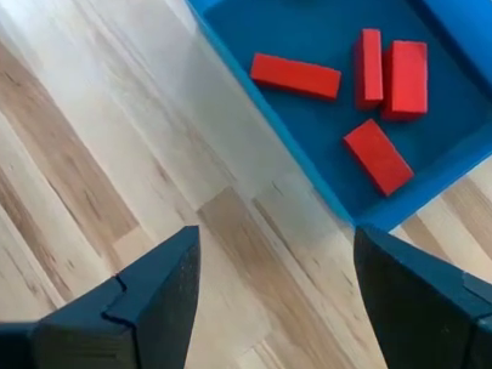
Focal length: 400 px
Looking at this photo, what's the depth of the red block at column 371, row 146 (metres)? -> About 0.328m.
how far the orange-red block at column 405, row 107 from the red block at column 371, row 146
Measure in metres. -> About 0.041m.
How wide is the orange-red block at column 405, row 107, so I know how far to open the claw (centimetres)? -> About 3.2cm.
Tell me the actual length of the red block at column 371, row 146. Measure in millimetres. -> About 59mm.
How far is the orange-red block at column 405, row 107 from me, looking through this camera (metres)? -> About 0.322m.
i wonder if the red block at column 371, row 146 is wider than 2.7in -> No.
